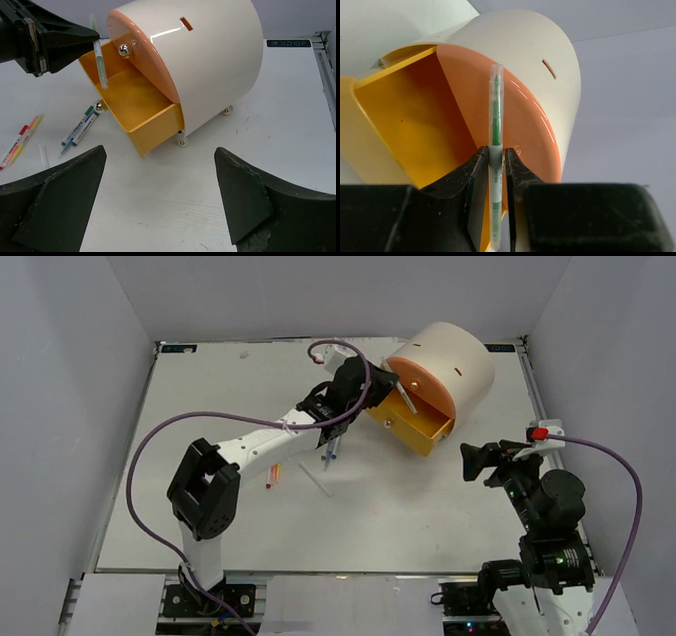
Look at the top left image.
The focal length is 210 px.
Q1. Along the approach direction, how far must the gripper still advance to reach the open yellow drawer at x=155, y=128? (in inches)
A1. 4.0 inches.

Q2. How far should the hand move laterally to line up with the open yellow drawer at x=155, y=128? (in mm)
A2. Left 13 millimeters.

